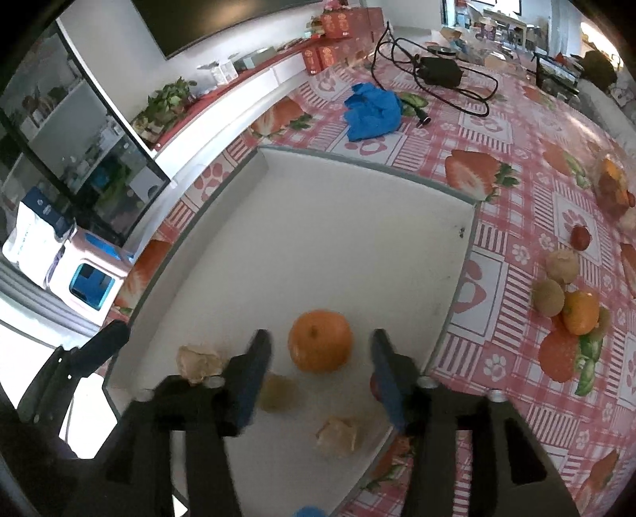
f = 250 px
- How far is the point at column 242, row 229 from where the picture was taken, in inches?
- 8.5 inches
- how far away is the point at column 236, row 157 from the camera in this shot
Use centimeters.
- 24.4 centimeters
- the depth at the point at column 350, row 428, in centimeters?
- 11.1 centimeters
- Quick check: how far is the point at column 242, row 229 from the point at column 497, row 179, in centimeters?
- 25.5 centimeters
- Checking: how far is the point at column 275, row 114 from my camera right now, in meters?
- 0.263 meters
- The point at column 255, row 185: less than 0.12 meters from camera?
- no
